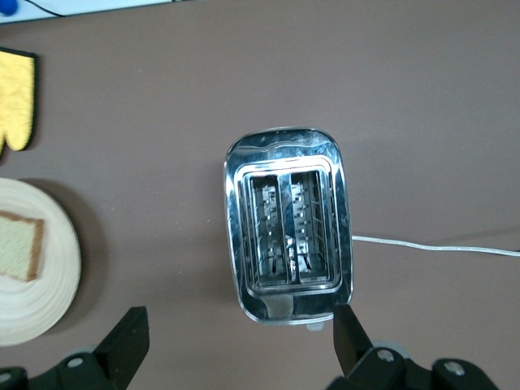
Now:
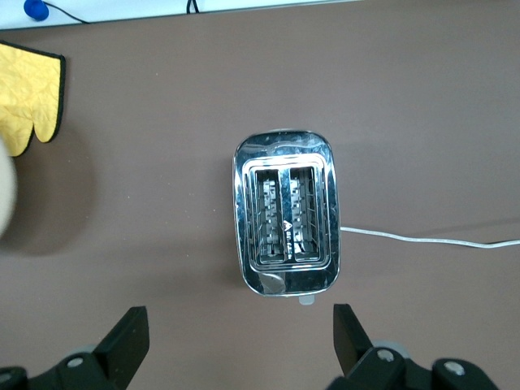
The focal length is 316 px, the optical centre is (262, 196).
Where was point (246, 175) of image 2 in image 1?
[240, 182]
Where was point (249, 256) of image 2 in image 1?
[245, 278]
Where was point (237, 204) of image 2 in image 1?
[230, 217]
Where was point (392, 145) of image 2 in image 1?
[406, 141]
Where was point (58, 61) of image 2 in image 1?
[30, 60]
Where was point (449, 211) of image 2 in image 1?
[475, 215]
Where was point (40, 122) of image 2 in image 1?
[12, 128]
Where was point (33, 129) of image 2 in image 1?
[5, 136]
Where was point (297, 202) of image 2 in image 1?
[301, 210]
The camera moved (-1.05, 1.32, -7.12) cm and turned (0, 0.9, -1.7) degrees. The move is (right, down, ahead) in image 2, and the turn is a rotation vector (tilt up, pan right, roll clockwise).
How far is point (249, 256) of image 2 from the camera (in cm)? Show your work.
Same point in image 1: (245, 278)
Lens distortion: small
Corrected for the turn = (245, 278) rotated by (0, -0.9, 1.7) degrees = (238, 277)
Parallax in y = 277 − 256 = 21 px
Pixels from centre = 277 − 196 = 81 px
Depth = (focal length × move down − pixels from centre × move ahead) / parallax = (316 × 1.32 − 81 × (-7.12)) / 21 = (417.12 − (-576.72)) / 21 = 993.84 / 21 = 47.3 cm
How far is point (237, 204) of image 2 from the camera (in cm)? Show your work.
Same point in image 1: (230, 217)
Lens distortion: small
Corrected for the turn = (230, 217) rotated by (0, -0.9, 1.7) degrees = (224, 216)
Parallax in x = 224 − 237 = -13 px
Pixels from centre = 224 − 262 = -38 px
Depth = (focal length × move right − pixels from centre × move ahead) / parallax = (316 × (-1.05) − (-38) × (-7.12)) / (-13) = (-331.8 − 270.56) / (-13) = -602.36 / (-13) = 46.3 cm
